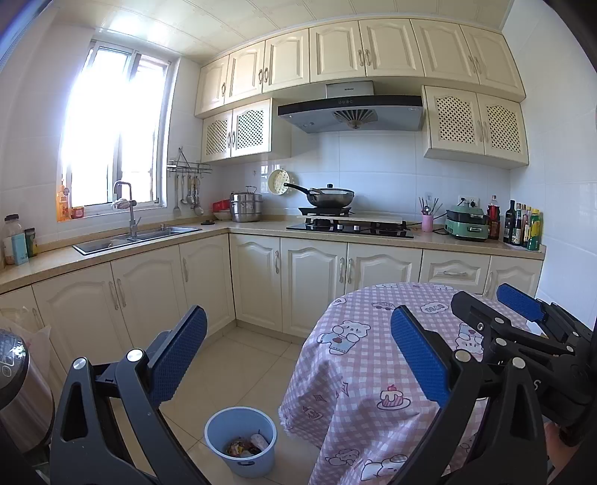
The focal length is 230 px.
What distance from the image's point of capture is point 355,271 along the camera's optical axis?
1237 mm

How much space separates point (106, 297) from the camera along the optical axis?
753mm

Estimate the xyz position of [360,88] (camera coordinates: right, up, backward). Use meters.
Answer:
(0.394, 0.982, -1.197)

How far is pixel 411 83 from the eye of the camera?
1.081 metres

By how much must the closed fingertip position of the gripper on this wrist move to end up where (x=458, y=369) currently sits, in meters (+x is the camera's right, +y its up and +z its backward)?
(0.063, -0.015, 0.067)

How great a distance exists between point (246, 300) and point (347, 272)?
30.77 inches

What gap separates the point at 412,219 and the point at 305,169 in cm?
95.4

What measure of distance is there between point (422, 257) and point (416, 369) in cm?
114.6

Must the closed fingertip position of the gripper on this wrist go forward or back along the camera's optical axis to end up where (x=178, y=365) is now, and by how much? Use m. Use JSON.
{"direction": "back", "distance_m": 0.045}

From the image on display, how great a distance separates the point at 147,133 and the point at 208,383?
1.932m

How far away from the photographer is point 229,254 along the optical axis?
1576 mm

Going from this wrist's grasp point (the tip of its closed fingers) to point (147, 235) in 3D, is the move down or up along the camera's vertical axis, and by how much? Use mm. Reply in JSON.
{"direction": "up", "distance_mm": 80}

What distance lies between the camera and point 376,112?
47.59 inches

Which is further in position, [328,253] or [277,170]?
[277,170]

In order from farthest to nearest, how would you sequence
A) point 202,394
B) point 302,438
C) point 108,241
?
point 108,241, point 202,394, point 302,438

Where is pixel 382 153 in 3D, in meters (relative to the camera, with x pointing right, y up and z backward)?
(0.637, 0.678, -1.576)

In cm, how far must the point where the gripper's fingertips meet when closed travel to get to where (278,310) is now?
144.8

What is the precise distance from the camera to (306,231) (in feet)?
4.347

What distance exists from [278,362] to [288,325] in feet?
0.898

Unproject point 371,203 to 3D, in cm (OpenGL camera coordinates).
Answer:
(55.4, 29.8, -167.9)

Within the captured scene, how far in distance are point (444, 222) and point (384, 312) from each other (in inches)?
50.16

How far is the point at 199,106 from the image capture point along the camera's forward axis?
1678 mm

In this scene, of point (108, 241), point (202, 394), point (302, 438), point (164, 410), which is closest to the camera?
point (302, 438)

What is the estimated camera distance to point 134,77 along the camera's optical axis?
1.124 meters

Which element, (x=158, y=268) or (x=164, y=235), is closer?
(x=158, y=268)

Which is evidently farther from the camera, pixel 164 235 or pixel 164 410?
pixel 164 235

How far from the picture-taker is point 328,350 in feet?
1.352
